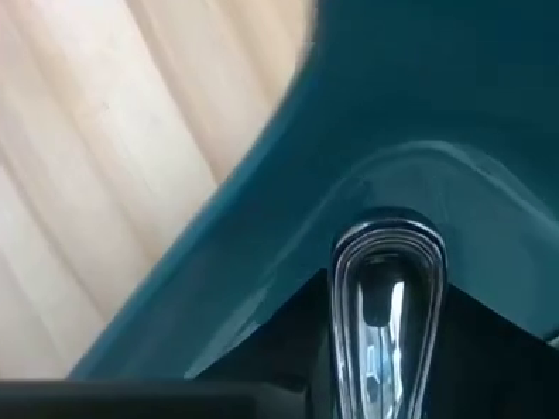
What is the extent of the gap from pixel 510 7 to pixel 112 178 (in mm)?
144

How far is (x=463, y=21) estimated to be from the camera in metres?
0.148

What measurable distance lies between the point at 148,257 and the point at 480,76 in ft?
0.414

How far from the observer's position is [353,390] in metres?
0.092

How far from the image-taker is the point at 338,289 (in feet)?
0.302

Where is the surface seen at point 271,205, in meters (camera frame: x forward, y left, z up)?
(0.155, 0.002, 0.001)

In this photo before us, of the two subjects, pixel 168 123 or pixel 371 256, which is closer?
pixel 371 256

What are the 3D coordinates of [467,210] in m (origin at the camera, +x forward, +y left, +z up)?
(0.153, -0.066, 0.000)

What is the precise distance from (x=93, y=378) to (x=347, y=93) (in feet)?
0.412

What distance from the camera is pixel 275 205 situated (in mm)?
155

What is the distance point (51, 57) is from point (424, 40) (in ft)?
0.393

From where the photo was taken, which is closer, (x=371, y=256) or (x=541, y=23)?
(x=371, y=256)

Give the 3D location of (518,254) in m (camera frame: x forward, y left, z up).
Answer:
(0.153, -0.085, -0.016)

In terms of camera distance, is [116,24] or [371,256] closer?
[371,256]

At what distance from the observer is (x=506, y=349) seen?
0.063 m

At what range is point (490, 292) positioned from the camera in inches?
6.02

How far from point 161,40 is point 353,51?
62mm

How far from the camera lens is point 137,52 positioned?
0.151m

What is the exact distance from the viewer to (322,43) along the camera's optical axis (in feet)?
0.492

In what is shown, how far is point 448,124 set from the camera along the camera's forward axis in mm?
151

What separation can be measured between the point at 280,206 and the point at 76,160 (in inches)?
2.59
